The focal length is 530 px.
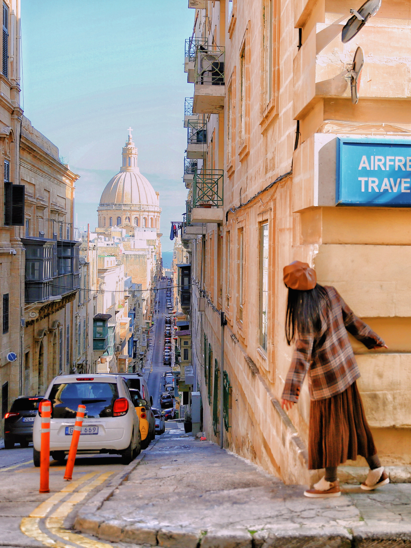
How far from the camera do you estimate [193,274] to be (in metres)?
34.5

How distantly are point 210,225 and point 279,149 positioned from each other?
39.7 ft

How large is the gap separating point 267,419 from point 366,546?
316cm

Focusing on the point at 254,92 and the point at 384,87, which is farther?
the point at 254,92

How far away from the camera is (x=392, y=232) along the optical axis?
4387 mm

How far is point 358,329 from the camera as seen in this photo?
4.13 meters

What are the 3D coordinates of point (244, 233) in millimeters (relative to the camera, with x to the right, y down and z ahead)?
(708, -741, 9578)

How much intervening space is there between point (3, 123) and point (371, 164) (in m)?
18.6

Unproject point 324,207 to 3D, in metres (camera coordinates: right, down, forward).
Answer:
(0.98, -0.55, 4.33)

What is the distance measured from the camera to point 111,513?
154 inches

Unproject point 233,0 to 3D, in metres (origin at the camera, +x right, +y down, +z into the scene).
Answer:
(0.59, -5.84, 11.22)

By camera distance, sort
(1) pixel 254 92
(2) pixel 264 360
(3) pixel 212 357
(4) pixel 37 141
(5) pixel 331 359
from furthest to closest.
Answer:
1. (4) pixel 37 141
2. (3) pixel 212 357
3. (1) pixel 254 92
4. (2) pixel 264 360
5. (5) pixel 331 359

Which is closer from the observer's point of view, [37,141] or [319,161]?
[319,161]

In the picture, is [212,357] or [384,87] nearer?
[384,87]

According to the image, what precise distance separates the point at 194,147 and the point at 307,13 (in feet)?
63.3

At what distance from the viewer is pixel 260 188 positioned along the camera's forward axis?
7.47 m

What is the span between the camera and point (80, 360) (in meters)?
36.1

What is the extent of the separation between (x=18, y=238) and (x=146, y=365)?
5958 centimetres

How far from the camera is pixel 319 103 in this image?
4.45 metres

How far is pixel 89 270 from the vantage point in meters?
38.9

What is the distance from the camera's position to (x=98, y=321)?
138 feet

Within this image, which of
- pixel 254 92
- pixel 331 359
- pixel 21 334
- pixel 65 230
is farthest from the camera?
pixel 65 230

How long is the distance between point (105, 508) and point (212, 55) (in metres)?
12.5
